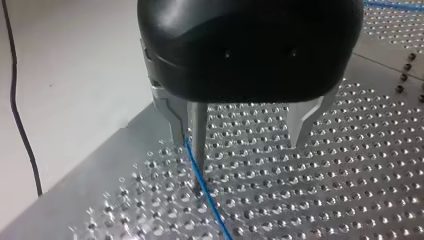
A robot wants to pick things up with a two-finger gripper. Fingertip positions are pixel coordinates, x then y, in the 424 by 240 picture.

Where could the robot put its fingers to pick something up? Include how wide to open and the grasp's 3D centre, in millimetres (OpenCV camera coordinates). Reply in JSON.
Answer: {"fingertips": [[8, 83], [30, 78]], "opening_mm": 26, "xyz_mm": [-247, -61, 384]}

